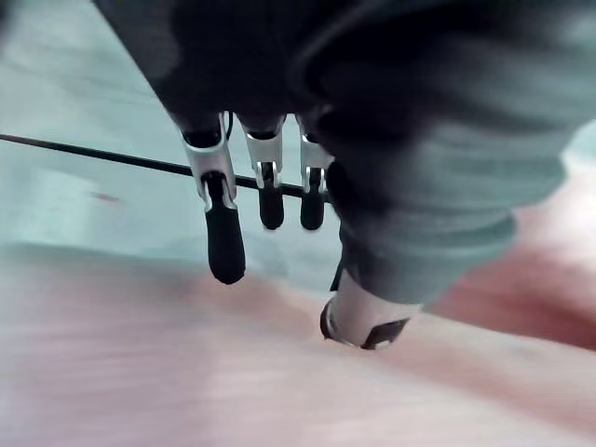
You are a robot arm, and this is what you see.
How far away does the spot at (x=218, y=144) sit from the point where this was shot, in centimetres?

about 12.0cm

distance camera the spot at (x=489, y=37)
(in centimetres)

about 4.0cm

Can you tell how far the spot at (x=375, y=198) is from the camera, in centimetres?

about 6.2cm

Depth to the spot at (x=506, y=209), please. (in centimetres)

about 6.0cm

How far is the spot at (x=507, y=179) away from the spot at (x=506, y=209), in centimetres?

about 0.8cm

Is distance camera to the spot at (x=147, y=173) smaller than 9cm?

no

